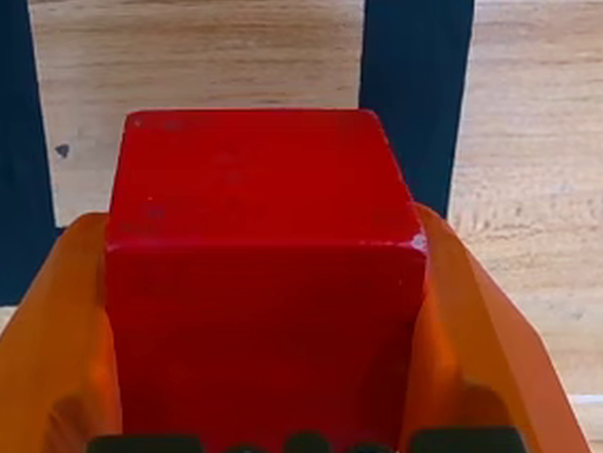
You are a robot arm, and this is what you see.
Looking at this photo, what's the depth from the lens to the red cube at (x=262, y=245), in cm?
roughly 10.8 cm
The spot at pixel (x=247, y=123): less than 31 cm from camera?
yes
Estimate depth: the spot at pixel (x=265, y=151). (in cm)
roughly 12.5 cm
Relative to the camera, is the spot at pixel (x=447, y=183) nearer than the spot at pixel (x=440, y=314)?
no
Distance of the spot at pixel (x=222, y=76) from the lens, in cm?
roughly 16.0 cm
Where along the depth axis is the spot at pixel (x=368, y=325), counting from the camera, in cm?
roughly 11.7 cm
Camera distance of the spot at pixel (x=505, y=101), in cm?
roughly 16.8 cm
